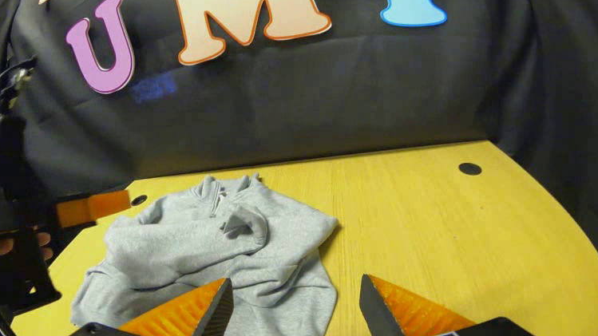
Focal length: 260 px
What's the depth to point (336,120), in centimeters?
65.3

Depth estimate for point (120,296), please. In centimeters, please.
28.3

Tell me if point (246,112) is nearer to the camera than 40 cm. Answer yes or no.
No.

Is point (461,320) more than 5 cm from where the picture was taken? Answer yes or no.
Yes.

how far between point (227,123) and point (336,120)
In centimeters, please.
28.8

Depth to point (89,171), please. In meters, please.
0.688

